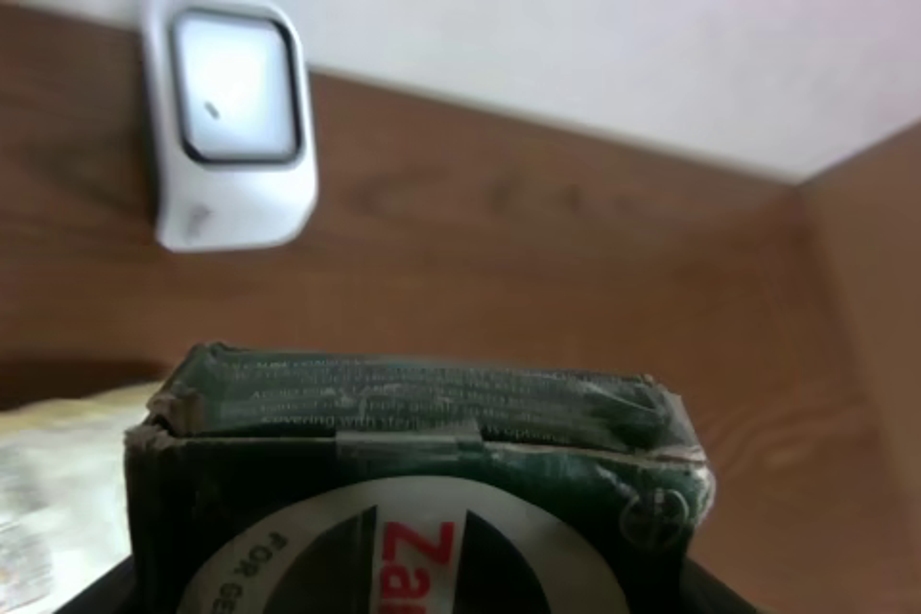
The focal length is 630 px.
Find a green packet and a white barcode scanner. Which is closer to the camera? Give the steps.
Green packet: at (415, 520), depth ≈ 6.5 cm
White barcode scanner: at (223, 48), depth ≈ 32.2 cm
Comparison: 6.5 < 32.2
Closer to the camera: green packet
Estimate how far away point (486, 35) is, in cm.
45.5
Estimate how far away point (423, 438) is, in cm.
6.3
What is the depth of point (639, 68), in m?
0.520
